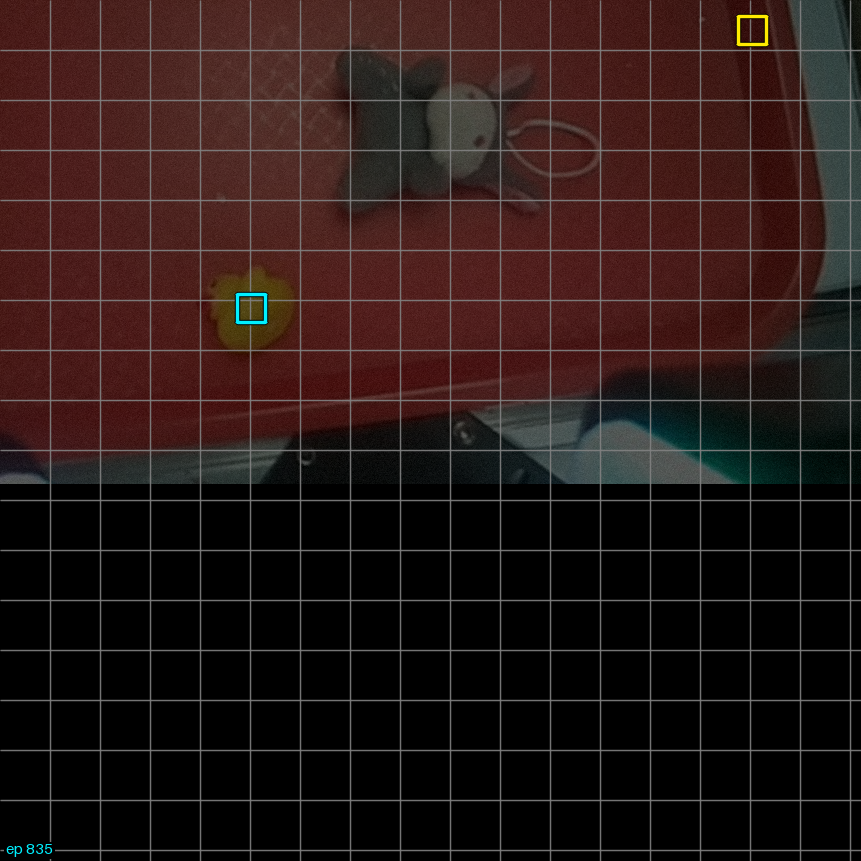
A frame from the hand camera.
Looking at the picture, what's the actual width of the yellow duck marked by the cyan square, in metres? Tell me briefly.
About 0.032 m, judging by the image.
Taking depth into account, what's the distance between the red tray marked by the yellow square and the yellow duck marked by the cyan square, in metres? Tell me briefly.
Looks like 0.232 m.
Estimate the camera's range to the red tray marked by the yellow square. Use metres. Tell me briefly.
Depth: 0.277 m.
